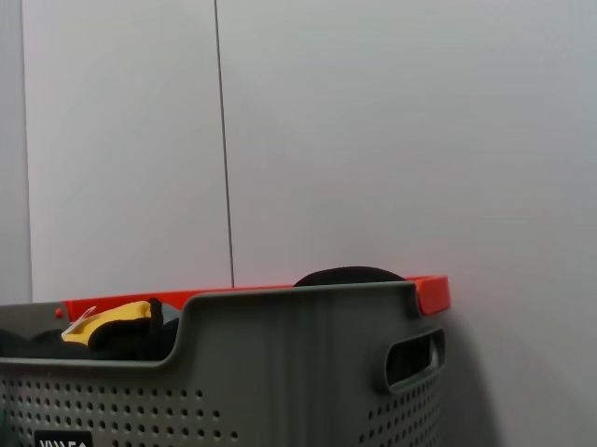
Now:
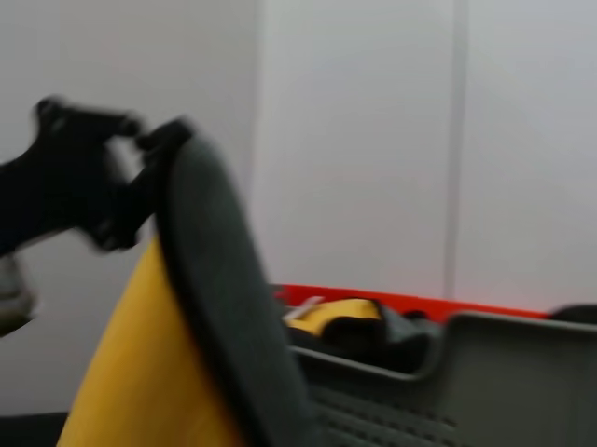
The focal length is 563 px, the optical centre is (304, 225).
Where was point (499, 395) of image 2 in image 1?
[234, 360]
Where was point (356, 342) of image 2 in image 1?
[128, 342]
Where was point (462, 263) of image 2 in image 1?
[240, 252]
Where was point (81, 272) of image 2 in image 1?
out of view
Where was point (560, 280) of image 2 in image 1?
[317, 255]
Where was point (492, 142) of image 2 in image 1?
[250, 140]
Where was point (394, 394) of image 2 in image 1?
[151, 381]
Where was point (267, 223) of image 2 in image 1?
[49, 240]
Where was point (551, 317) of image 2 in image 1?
[296, 287]
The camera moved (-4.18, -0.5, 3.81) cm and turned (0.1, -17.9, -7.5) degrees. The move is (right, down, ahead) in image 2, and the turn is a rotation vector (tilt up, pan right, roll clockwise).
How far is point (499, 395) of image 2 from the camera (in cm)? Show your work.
Same point in image 1: (234, 360)
Lens distortion: small
Without the rotation = (234, 360) rotated by (-0.1, 17.9, 7.5) degrees = (394, 363)
Parallax in x = 394 − 499 = -105 px
Pixels from centre = 394 − 304 = 90 px
Depth = (focal length × move right − pixels from centre × move ahead) ÷ parallax = (563 × (-4.18) − 90 × 3.81) ÷ (-105) = (-2353.34 − 342.9) ÷ (-105) = -2696.24 ÷ (-105) = 25.7 cm
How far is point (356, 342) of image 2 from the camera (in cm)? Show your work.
Same point in image 1: (128, 342)
Lens distortion: small
Without the rotation = (128, 342) rotated by (-0.1, 17.9, 7.5) degrees = (296, 326)
Parallax in x = 296 − 356 = -60 px
Pixels from centre = 296 − 304 = -8 px
Depth = (focal length × move right − pixels from centre × move ahead) ÷ parallax = (563 × (-4.18) − (-8) × 3.81) ÷ (-60) = (-2353.34 − (-30.48)) ÷ (-60) = -2322.86 ÷ (-60) = 38.7 cm
